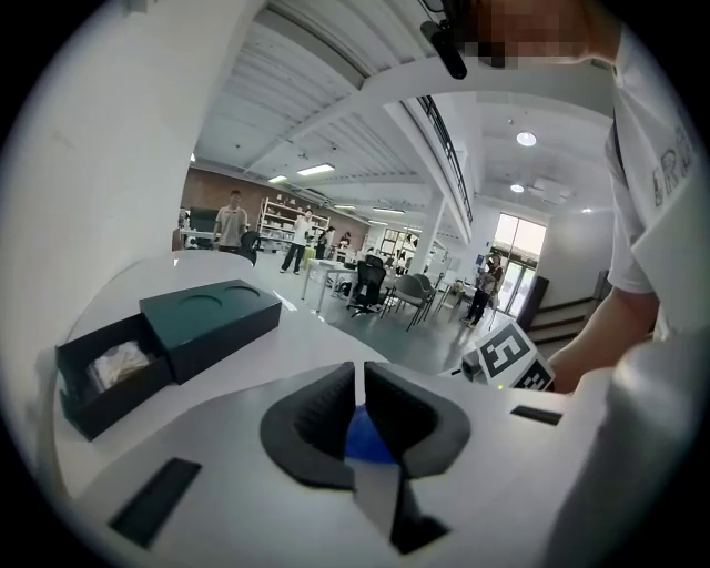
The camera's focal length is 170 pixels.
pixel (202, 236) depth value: 2.5 m
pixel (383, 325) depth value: 2.7 m
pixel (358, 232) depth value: 4.8 m
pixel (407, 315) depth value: 3.4 m
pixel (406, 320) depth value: 3.1 m
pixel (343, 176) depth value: 3.7 m
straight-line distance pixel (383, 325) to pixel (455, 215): 3.3 m
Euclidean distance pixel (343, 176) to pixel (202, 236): 3.3 m
